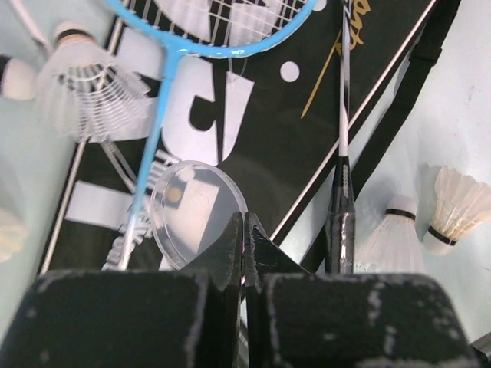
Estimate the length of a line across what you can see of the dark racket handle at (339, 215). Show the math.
Real span ≈ 2.2 cm
Opposite edges: (327, 215), (354, 215)
Span in pixels = 354 − 327 = 27 px
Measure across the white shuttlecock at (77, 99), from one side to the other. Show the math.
Real span ≈ 6.6 cm
Opposite edges: (54, 126), (114, 57)
Span in pixels = √((114 − 54)² + (126 − 57)²) = 91 px
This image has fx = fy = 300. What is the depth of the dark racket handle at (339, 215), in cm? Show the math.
Distance from the camera = focal length × real span ÷ span in pixels = 300 × 2.2 ÷ 27 = 24.4 cm
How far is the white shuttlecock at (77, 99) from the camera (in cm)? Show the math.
Distance from the camera = focal length × real span ÷ span in pixels = 300 × 6.6 ÷ 91 = 21.8 cm
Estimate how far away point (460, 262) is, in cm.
32.4
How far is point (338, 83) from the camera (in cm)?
25.4
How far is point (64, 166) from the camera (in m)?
0.220
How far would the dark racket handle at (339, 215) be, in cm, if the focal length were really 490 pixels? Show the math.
Distance from the camera = focal length × real span ÷ span in pixels = 490 × 2.2 ÷ 27 = 39.9 cm
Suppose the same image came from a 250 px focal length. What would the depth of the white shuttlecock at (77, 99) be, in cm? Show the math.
Distance from the camera = focal length × real span ÷ span in pixels = 250 × 6.6 ÷ 91 = 18.1 cm
